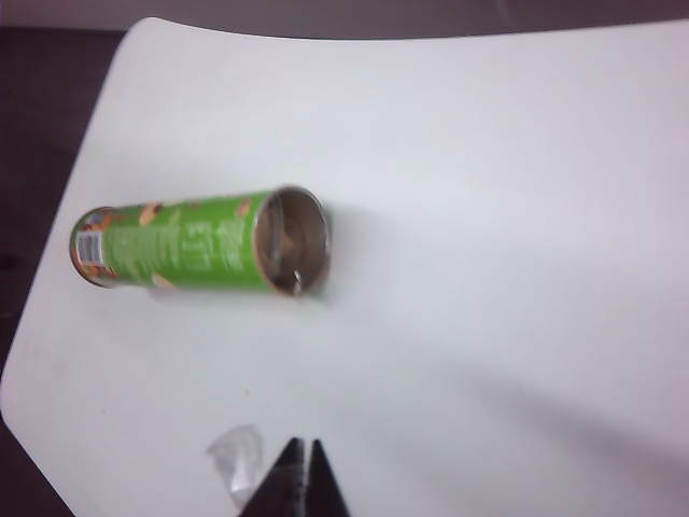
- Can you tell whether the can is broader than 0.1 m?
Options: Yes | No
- No
